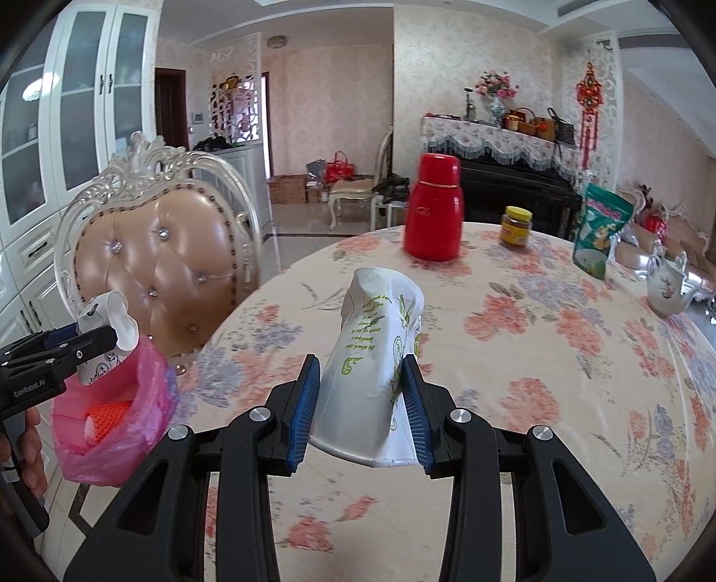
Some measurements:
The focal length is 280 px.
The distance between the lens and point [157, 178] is 445 millimeters.
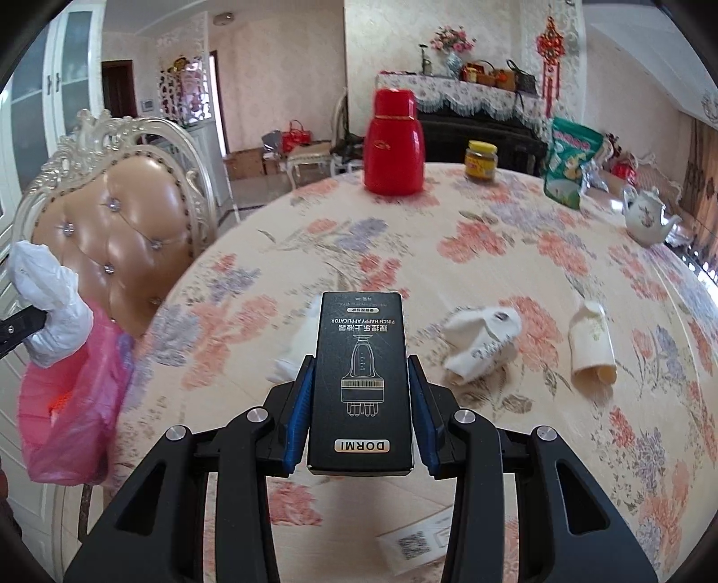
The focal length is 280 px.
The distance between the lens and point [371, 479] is 169 millimeters.
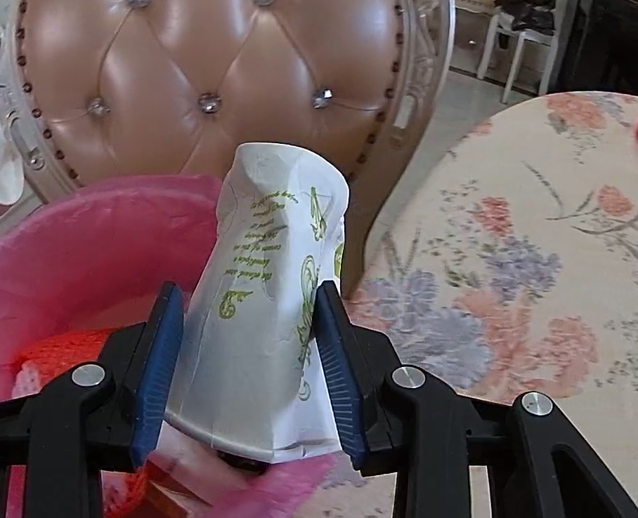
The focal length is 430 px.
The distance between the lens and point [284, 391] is 105 millimeters.
